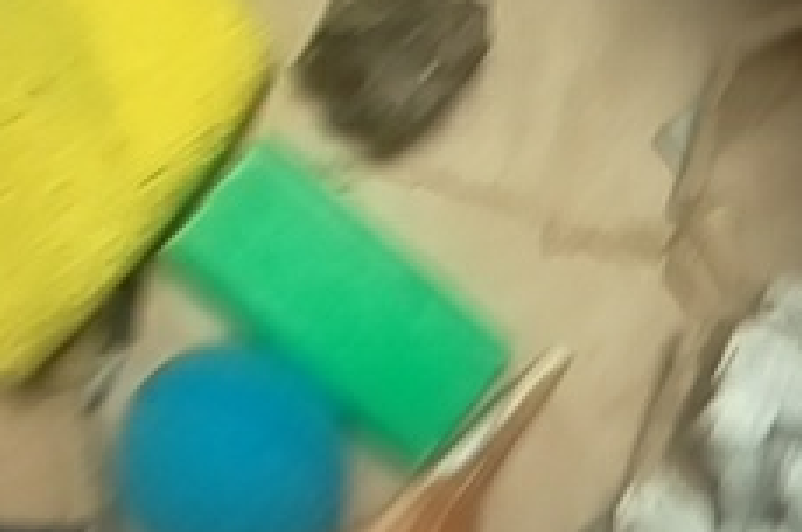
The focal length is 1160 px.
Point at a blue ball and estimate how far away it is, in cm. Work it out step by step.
Position in the image: (232, 446)
Edge pixels: (117, 467), (344, 467)
Size in the image = 344 - 117 = 227 px
Physical size ≈ 3.9 cm
Distance = focal length × physical size / size in the image = 1160 × 3.9 / 227 = 19.9 cm
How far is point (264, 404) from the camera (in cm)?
19.4
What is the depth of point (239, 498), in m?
0.190
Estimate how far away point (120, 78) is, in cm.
21.0
